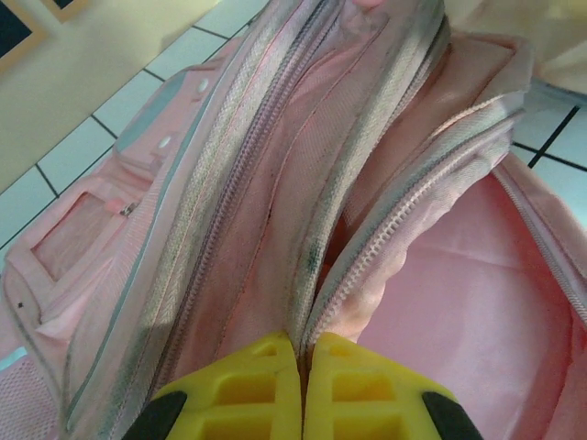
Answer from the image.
[request] What's the additional depth of the spot at pixel column 41, row 21 compared with the spot at pixel column 248, row 121?
[reply] 31.4 centimeters
[request] Distance of the spot at pixel column 241, row 134 from the lens?
[reply] 11.0 centimeters
[request] How far do you reckon the spot at pixel column 241, row 134 is from the spot at pixel column 41, row 21?
[reply] 47.1 centimeters
[request] How far are the spot at pixel column 120, row 33 and the spot at pixel column 223, row 383 from each other?
[reply] 54.9 centimeters
[request] Can you estimate how far the spot at pixel column 39, row 119 is from the spot at pixel column 248, row 121?
[reply] 49.1 centimeters
[request] Now determine: the spot at pixel column 120, row 33 or the spot at pixel column 553, row 353, which is farther from the camera?
[reply] the spot at pixel column 120, row 33
